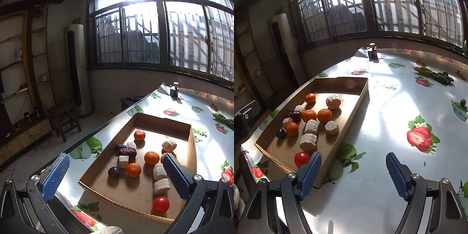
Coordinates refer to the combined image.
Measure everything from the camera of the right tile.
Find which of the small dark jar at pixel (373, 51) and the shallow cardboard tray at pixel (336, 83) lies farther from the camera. The small dark jar.
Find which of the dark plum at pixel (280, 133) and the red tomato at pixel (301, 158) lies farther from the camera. The dark plum.
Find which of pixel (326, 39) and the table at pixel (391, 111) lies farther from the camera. Pixel (326, 39).
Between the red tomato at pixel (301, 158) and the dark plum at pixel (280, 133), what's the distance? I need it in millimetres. 116 millimetres.
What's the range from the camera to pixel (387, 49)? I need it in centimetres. 58.8 centimetres.
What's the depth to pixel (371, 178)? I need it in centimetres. 14.6 centimetres.
